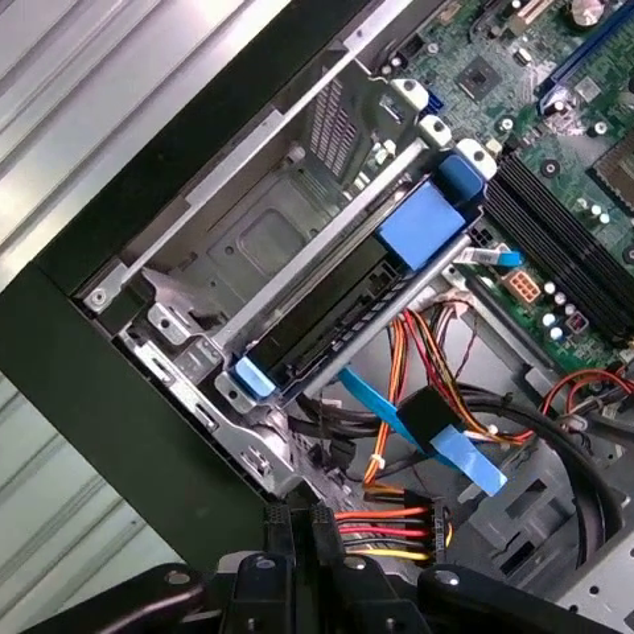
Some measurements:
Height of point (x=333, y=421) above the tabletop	6 cm
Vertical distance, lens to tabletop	35 cm
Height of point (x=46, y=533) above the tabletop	0 cm
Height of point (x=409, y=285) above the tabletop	14 cm
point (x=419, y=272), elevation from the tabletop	14 cm
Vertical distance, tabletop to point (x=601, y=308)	2 cm
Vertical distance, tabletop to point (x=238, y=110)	17 cm
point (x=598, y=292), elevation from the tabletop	2 cm
